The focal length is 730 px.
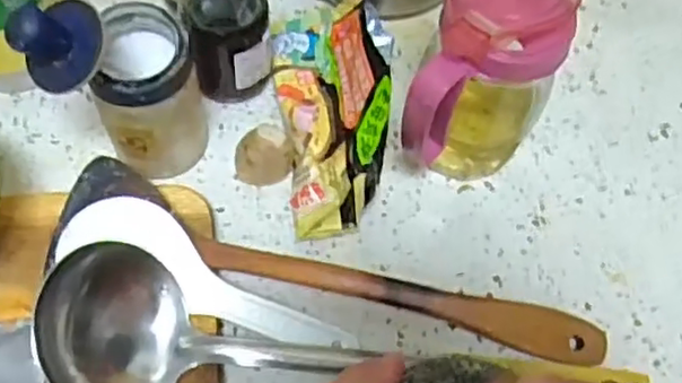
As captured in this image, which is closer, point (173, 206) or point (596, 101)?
point (173, 206)

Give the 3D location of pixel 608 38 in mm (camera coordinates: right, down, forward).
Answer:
(214, -122, 590)

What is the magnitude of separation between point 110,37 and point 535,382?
0.326 metres

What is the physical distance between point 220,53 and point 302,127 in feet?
0.245

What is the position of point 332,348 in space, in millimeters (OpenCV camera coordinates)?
(-5, 98, 459)

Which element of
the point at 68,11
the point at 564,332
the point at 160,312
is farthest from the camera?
the point at 564,332

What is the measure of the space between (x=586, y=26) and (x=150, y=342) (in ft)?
1.373

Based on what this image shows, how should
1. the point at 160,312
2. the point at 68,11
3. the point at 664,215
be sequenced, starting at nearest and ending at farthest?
the point at 68,11 < the point at 160,312 < the point at 664,215

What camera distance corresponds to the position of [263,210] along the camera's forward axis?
19.75 inches

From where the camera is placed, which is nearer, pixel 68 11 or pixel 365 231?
pixel 68 11

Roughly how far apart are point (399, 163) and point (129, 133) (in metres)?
0.189

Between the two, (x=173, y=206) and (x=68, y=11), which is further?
(x=173, y=206)

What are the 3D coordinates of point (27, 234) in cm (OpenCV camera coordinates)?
(-19.9, 2.7, 46.2)

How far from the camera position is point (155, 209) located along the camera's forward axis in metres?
0.453

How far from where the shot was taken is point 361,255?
491 mm

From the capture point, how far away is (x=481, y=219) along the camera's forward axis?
513mm

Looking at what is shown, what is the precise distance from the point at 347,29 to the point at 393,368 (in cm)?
29.5

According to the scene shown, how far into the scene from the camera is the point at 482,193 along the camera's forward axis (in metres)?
0.522

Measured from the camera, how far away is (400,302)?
0.456 m

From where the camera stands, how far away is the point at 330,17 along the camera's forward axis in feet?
1.853

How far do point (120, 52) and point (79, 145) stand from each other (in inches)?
4.24

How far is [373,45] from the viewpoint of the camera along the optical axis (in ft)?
1.705

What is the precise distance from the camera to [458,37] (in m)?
0.391
